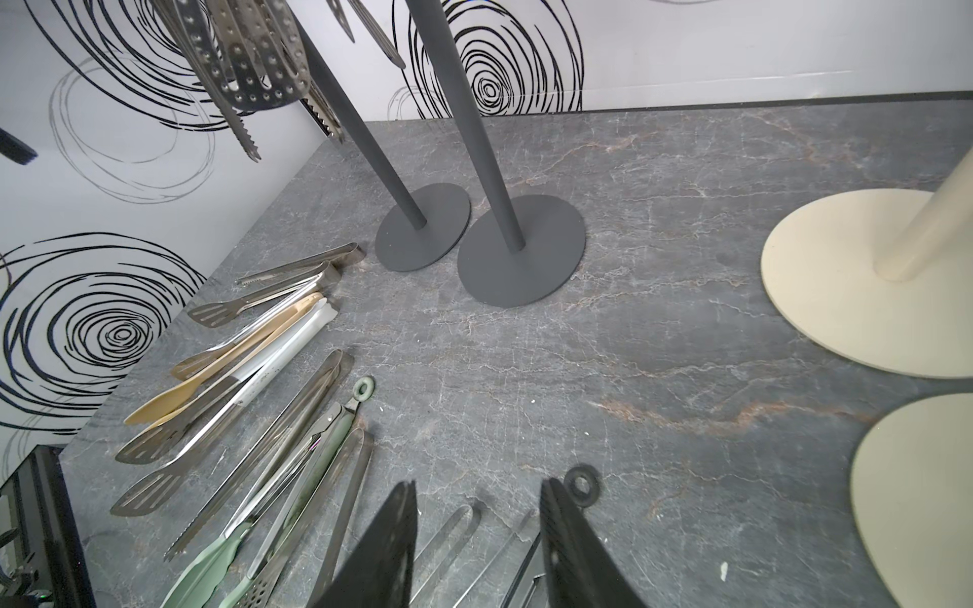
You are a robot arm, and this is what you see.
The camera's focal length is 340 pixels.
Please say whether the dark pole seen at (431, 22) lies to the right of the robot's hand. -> no
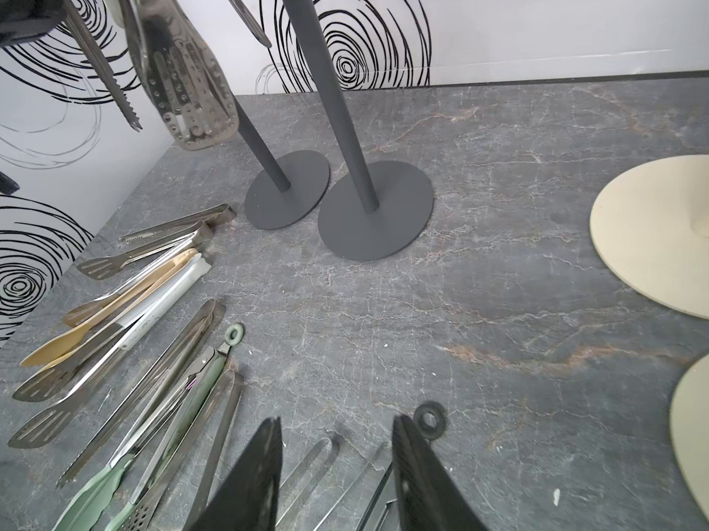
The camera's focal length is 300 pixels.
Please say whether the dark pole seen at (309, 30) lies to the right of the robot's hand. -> no
